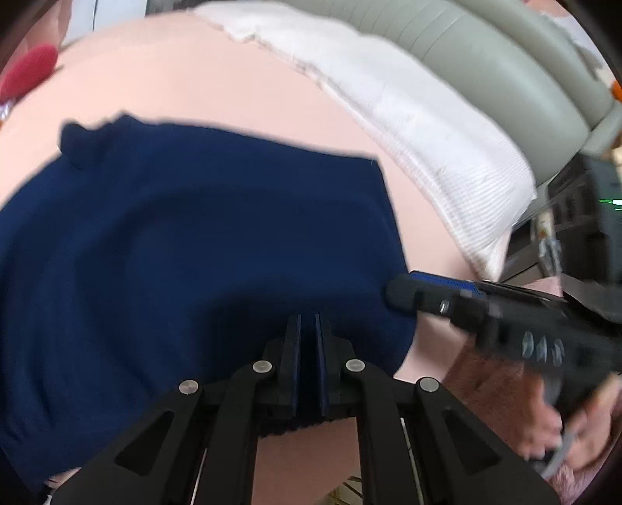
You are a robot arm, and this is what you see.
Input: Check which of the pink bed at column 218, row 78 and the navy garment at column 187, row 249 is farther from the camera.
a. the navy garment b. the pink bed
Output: b
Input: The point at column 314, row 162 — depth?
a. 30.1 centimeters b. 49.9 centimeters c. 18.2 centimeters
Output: c
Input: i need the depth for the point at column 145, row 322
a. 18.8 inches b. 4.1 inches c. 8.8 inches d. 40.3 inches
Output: b
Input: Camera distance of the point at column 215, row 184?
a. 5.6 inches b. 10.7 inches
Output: a
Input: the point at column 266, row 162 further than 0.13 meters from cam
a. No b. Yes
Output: b
